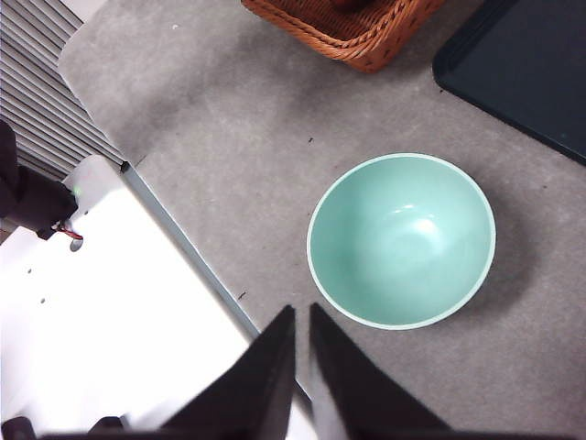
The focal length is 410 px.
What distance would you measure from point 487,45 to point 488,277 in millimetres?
201

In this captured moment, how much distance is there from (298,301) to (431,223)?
0.400 ft

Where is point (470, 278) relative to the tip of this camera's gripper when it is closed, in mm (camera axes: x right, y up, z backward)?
(106, -8, -139)

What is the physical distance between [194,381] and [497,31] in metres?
0.390

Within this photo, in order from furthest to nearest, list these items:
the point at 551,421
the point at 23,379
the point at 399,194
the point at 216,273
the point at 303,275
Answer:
the point at 23,379 → the point at 216,273 → the point at 303,275 → the point at 399,194 → the point at 551,421

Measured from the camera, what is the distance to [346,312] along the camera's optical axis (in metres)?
0.269

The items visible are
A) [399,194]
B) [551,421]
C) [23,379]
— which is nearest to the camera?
[551,421]

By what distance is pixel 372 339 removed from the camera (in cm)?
30.5

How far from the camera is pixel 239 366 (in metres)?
0.086

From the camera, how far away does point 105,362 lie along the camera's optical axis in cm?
38.7

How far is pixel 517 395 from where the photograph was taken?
0.256 m

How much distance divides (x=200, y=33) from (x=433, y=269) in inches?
16.45

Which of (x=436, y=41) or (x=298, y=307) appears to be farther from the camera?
(x=436, y=41)

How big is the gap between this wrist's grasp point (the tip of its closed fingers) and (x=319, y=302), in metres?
0.212

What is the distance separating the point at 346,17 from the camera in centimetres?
42.4

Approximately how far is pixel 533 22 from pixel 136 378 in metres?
0.455

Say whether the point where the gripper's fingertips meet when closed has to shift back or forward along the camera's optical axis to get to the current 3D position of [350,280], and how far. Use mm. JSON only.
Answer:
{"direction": "forward", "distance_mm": 188}

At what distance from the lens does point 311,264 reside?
291mm

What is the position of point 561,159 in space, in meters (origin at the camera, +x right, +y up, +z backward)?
(0.188, 0.043, -0.298)

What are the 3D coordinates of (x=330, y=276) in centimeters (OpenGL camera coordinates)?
(2.1, -4.2, -29.7)

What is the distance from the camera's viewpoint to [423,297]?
29.5 cm

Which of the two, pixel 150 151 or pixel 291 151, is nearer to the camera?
pixel 291 151

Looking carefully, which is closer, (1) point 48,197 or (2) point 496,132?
(2) point 496,132

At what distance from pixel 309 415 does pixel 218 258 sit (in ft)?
0.519

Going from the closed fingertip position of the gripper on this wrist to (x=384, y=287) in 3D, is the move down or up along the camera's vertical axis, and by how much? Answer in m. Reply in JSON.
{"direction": "down", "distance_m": 0.022}

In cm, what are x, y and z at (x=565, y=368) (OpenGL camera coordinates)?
(16.1, -9.1, -25.1)

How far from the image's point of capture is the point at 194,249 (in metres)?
0.402
